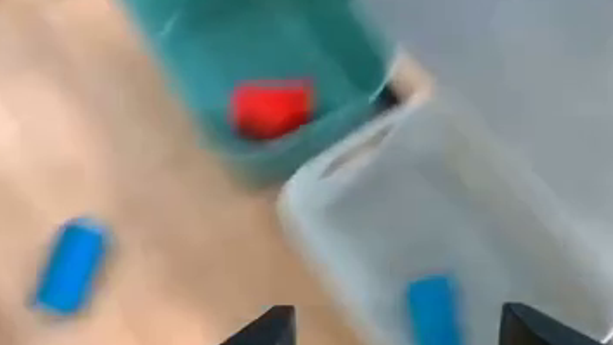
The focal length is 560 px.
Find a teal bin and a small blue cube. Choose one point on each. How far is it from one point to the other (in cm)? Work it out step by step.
Teal bin: pixel (246, 14), depth ≈ 49.3 cm
Small blue cube: pixel (432, 292), depth ≈ 40.1 cm
Gap across the image ≈ 27.8 cm
Depth gap = 49.3 − 40.1 = 9.2 cm
Distance = √(gap across the image² + depth gap²) = √(27.8² + 9.2²) = 29.3 cm
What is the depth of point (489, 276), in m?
0.428
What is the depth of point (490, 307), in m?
0.418
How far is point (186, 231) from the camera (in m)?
0.421
